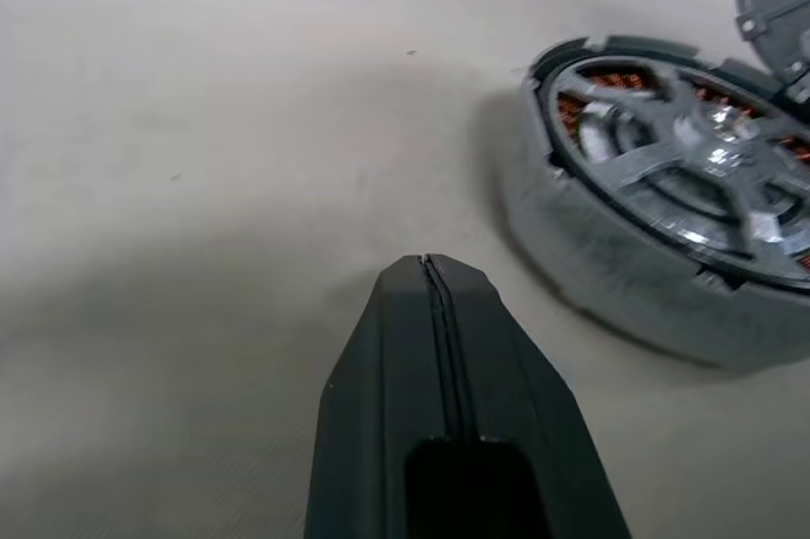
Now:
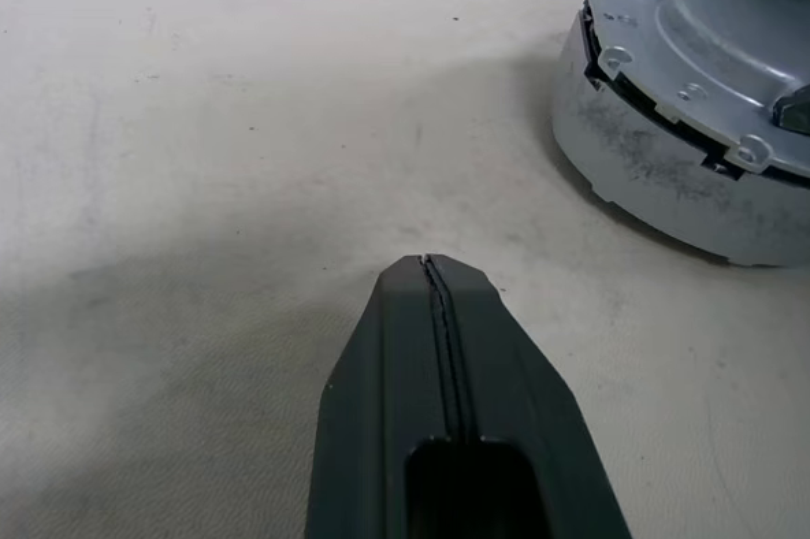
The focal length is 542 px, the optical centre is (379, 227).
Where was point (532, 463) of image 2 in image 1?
on the gripper
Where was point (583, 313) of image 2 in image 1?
hidden
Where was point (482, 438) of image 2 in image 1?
on the gripper
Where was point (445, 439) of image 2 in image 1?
on the gripper
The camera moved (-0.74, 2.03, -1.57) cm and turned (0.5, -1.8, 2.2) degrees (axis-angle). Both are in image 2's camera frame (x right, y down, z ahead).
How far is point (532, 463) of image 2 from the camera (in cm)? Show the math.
Match in image 1: it moves with the camera, so can't triangulate
Depth ≈ 5.6 cm
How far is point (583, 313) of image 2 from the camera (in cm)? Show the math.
Match in image 1: hidden, so can't triangulate
Depth ≈ 10.9 cm
